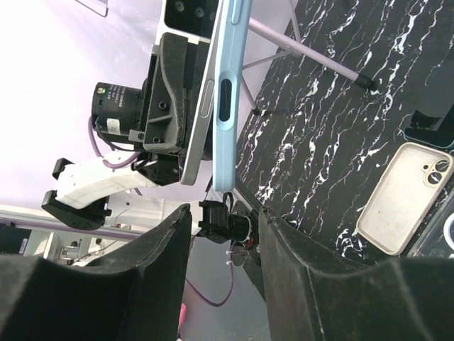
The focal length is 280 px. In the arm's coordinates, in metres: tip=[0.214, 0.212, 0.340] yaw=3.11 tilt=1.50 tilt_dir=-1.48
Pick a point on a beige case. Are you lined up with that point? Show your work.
Beige case: at (416, 174)
Where the gripper would land, going straight down: right of the image
Error right in the image ≈ -0.021 m
Error up in the image ≈ 0.137 m
Image right, in the arm's axes = (cos(yaw), sin(yaw)) = (cos(3.11), sin(3.11)) = (-1.000, 0.032)
Image up, in the arm's axes = (-sin(yaw), cos(yaw)) = (-0.032, -1.000)
Move = error right · image right + error up · image up = -0.021 · (-1.000, 0.032) + 0.137 · (-0.032, -1.000) = (0.017, -0.138) m
Goal = tip + move = (0.214, 0.212) + (0.017, -0.138) = (0.231, 0.074) m
Length of the move = √(0.017² + (-0.138)²) = 0.139 m
Lined up (within 0.02 m)? 0.139 ≥ 0.02, so no
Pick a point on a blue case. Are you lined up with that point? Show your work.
Blue case: at (235, 14)
Where the gripper would land, going straight down: right of the image
Error right in the image ≈ 0.068 m (as if seen from straight overhead; perspective puts the point's pixel left of the landing spot)
Error up in the image ≈ 0.050 m
Image right, in the arm's axes = (cos(yaw), sin(yaw)) = (cos(3.11), sin(3.11)) = (-1.000, 0.032)
Image up, in the arm's axes = (-sin(yaw), cos(yaw)) = (-0.032, -1.000)
Move = error right · image right + error up · image up = 0.068 · (-1.000, 0.032) + 0.050 · (-0.032, -1.000) = (-0.070, -0.048) m
Goal = tip + move = (0.214, 0.212) + (-0.070, -0.048) = (0.144, 0.164) m
Length of the move = √((-0.070)² + (-0.048)²) = 0.085 m
Lined up (within 0.02 m)? 0.085 ≥ 0.02, so no
